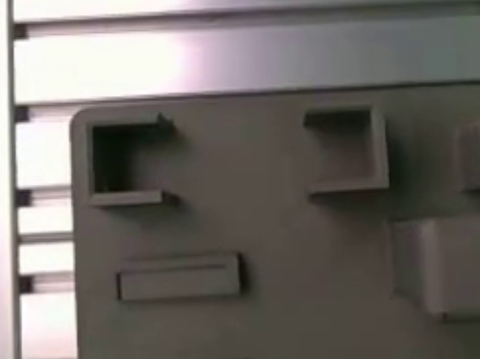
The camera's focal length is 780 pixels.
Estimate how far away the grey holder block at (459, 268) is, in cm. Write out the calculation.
Physical span ≈ 2.8 cm
Opposite edges: (456, 218), (462, 318)
Span in the image = √((462 - 456)² + (318 - 218)²) = 100 px
Distance from the camera = focal length · physical span / span in the image = 780 · 2.8 / 100 = 21.8 cm
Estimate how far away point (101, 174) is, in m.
0.329
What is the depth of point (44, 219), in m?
0.363
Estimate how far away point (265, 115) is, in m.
0.363
